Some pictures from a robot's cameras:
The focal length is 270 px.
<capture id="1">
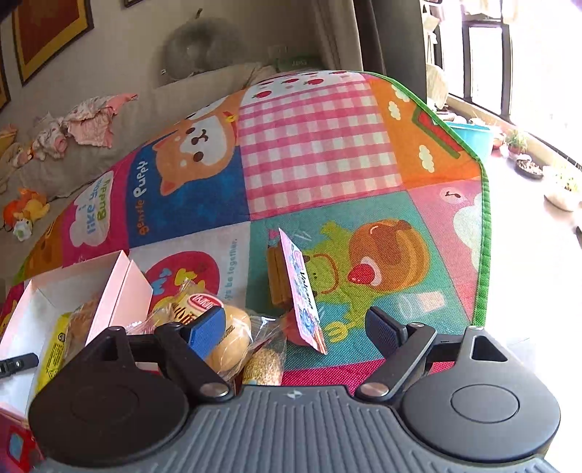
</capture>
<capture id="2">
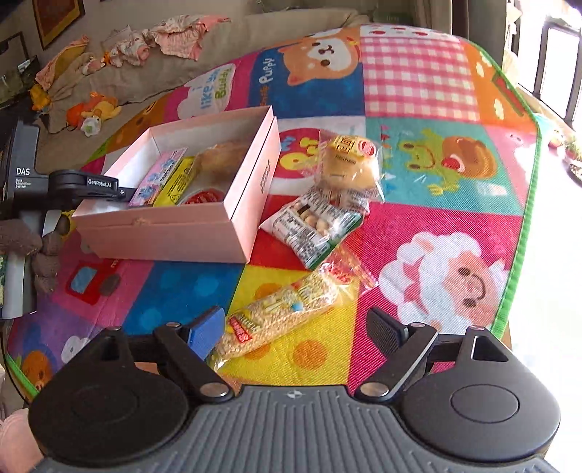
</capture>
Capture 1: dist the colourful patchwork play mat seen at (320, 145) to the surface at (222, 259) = 19cm
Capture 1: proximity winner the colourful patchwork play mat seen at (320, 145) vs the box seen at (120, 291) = The box
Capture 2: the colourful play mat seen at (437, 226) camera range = 24cm
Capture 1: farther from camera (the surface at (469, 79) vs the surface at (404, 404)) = The surface at (469, 79)
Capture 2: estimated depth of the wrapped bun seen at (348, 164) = 23cm
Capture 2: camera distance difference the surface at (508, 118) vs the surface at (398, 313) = 12cm
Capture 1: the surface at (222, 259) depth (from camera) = 31cm
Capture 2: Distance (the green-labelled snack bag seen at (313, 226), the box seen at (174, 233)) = 12cm
